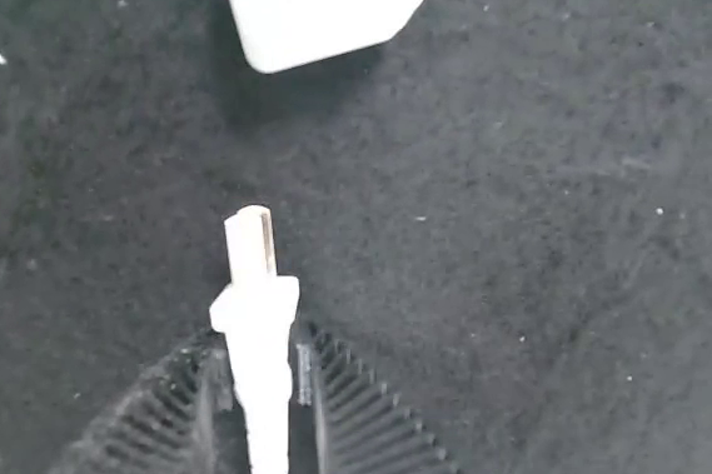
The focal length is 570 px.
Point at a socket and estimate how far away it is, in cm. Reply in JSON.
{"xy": [318, 11], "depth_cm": 8.8}
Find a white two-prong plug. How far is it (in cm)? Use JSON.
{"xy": [252, 299], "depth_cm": 11.0}
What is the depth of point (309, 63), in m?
0.11
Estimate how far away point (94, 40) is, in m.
0.10
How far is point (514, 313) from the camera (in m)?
0.13
